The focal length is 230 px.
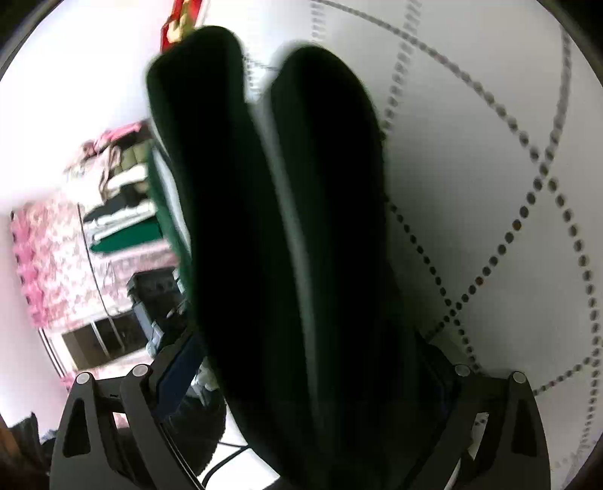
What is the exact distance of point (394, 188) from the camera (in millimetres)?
155

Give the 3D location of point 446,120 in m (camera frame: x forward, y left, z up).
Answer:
(0.099, -0.087, 0.080)

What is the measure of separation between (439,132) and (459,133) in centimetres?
1.4

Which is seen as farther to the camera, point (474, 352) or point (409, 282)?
point (409, 282)

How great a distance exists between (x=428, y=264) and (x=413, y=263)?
0.013m

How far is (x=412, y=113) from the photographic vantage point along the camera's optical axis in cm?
11.7

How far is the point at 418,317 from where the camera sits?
165mm

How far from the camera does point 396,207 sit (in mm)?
162

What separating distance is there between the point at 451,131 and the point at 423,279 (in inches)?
4.15

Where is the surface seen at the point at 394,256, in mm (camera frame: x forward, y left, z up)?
(174, -76, 0)

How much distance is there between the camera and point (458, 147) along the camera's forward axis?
10.0 cm

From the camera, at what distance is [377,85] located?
0.420 feet

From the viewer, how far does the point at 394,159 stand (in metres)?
0.146

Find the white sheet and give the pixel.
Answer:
[490, 189]

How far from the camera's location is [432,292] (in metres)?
0.149
